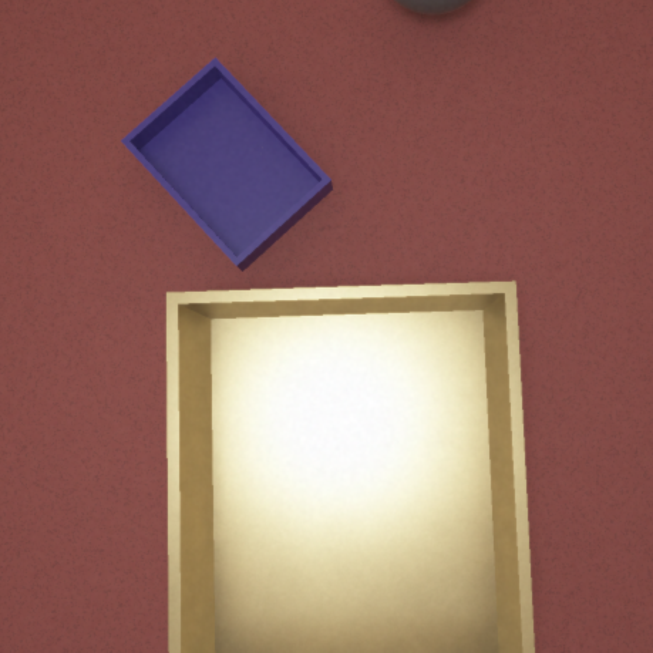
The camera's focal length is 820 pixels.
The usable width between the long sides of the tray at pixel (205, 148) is 53 mm.
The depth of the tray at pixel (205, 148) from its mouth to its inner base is 15 mm.
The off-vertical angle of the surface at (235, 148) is 90 deg.
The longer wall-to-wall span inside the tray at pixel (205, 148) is 74 mm.
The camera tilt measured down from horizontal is 84 deg.
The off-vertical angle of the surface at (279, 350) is 90 deg.
